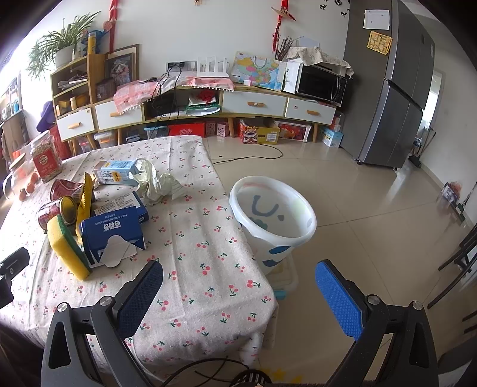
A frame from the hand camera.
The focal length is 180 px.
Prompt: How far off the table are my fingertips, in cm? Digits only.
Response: 11.0

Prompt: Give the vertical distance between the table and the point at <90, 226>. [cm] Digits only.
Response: 4.3

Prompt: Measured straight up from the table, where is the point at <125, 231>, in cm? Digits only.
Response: 2.9

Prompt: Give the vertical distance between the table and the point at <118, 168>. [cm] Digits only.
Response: 4.3

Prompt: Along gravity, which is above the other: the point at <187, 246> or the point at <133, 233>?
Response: point at <133, 233>

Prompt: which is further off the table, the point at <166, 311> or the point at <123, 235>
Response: point at <123, 235>

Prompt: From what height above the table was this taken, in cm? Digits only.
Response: 22.3

